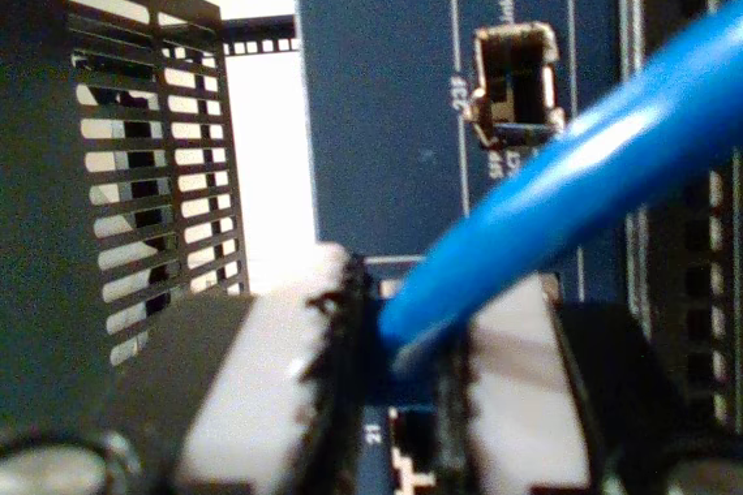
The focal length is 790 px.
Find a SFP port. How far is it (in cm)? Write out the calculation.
Position in the image: (514, 110)
Endpoints: (506, 24), (517, 146)
Size in pixels = √((517 − 506)² + (146 − 24)²) = 122 px
Actual size ≈ 1.7 cm
Distance from the camera = focal length × actual size ÷ size in pixels = 790 × 1.7 ÷ 122 = 11.0 cm
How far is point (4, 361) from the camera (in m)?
0.295
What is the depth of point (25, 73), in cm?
31.1
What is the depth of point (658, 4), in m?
0.102
